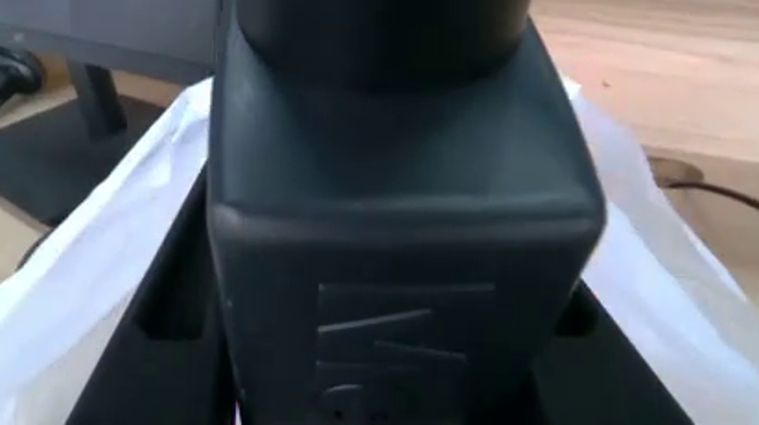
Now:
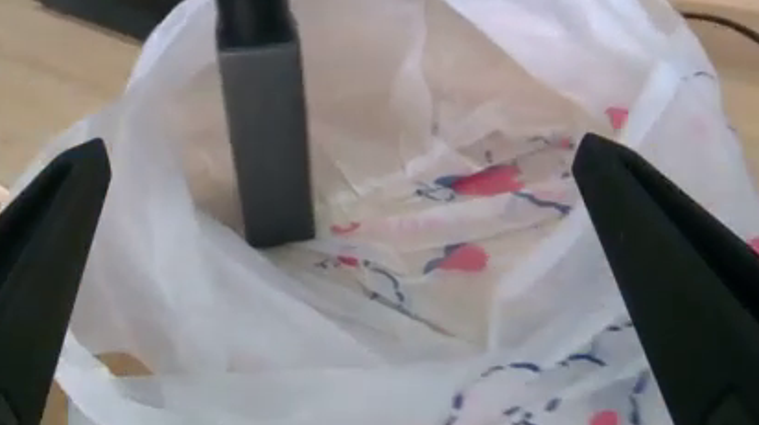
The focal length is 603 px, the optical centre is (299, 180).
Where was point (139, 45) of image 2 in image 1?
[40, 229]
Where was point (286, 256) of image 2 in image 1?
out of view
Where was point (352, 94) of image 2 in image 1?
hidden
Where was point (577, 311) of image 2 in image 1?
out of view
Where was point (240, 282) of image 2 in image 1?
out of view
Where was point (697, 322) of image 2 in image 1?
on the gripper
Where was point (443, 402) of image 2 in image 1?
out of view
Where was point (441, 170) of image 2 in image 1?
out of view
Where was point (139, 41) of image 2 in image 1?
[42, 223]
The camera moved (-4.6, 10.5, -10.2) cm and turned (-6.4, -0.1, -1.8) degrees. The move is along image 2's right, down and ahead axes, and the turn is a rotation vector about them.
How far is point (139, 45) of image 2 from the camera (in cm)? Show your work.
Same point in image 1: (40, 229)
Lens distortion: small
With the camera's turn undone = (40, 229) rotated by (6.4, 0.1, 1.8) degrees = (41, 153)
Parallax in y = 153 - 45 = 108 px
Pixels from centre = 153 - 180 = -27 px
Depth = (focal length · move down - pixels from centre · move ahead) / parallax = (603 · 10.5 - (-27) · (-10.2)) / 108 = (6331.5 - 275.4) / 108 = 6056.1 / 108 = 56.1 cm
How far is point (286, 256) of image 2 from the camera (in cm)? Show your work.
Same point in image 1: out of view, so can't triangulate
Estimated depth ≈ 28.3 cm
